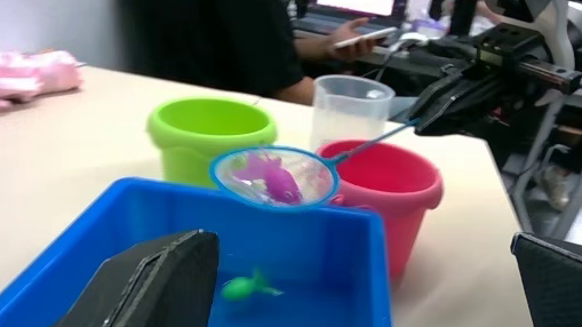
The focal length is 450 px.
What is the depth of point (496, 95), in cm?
31.2
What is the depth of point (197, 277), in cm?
8.4
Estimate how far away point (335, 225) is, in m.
0.323
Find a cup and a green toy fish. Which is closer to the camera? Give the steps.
Cup: pixel (206, 138), depth ≈ 34.3 cm
Green toy fish: pixel (241, 287), depth ≈ 31.1 cm
Compare the depths: 31.1 < 34.3
Answer: green toy fish
